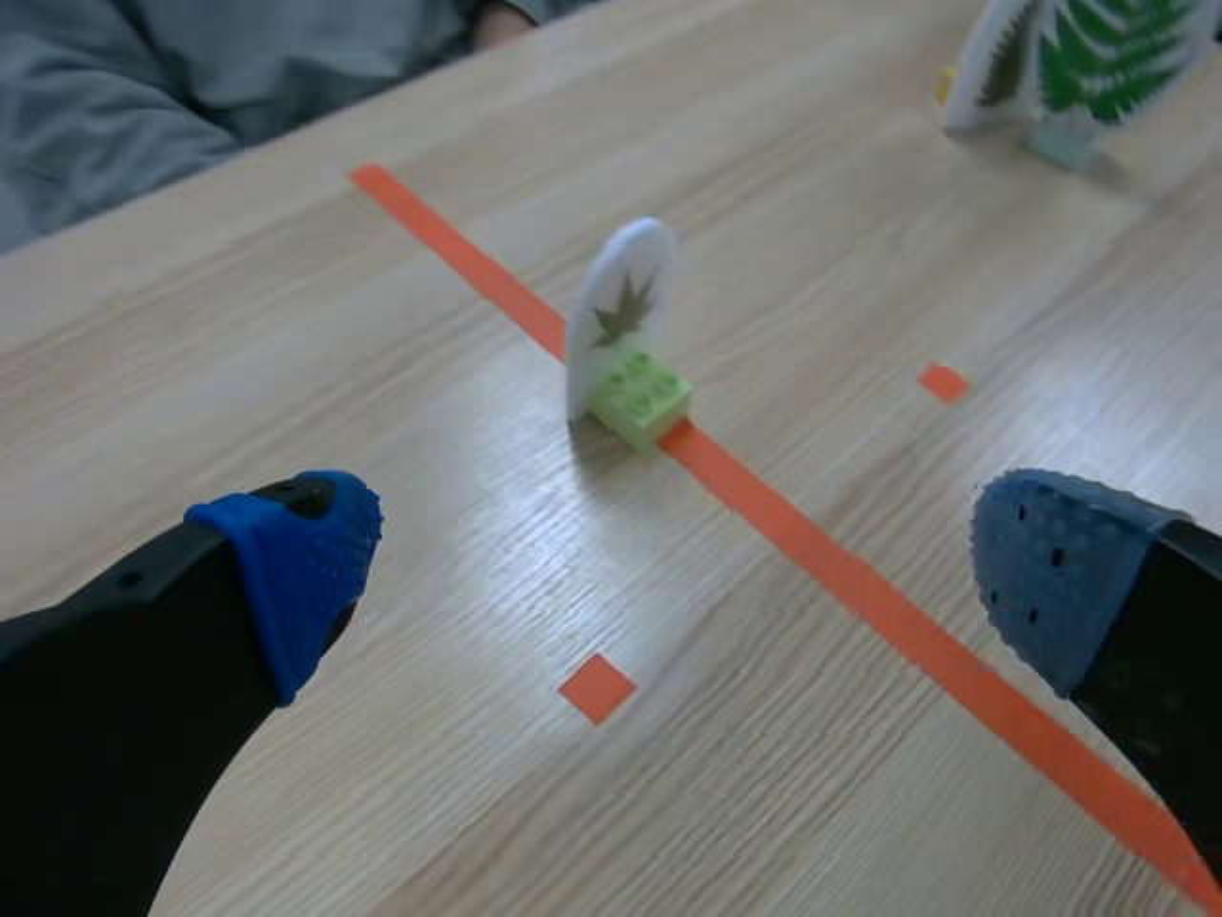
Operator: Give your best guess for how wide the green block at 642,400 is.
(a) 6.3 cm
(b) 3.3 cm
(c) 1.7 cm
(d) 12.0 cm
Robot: (b) 3.3 cm
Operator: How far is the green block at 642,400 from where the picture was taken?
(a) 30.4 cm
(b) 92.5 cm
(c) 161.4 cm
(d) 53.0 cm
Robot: (a) 30.4 cm
